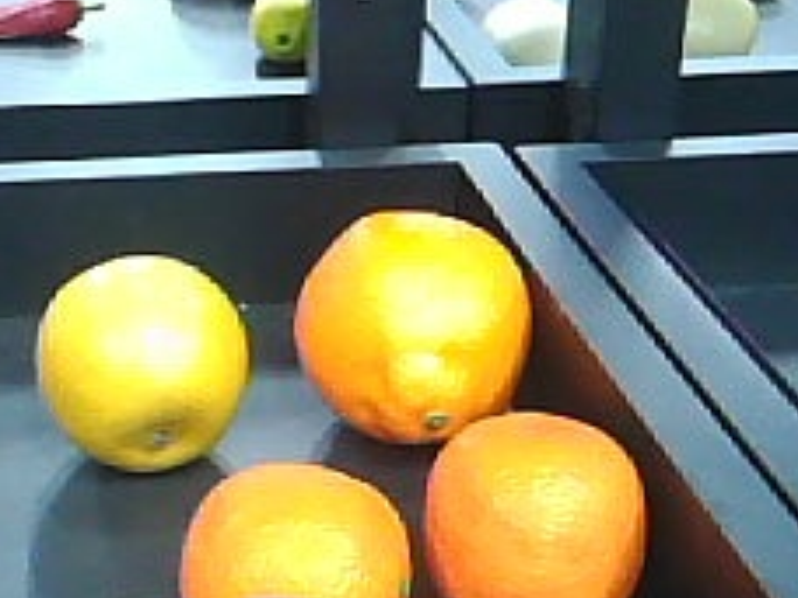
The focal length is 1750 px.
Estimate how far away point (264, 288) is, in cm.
82.0
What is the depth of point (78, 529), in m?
0.643
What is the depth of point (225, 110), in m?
0.893
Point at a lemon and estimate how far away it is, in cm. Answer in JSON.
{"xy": [145, 340], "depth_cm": 64.4}
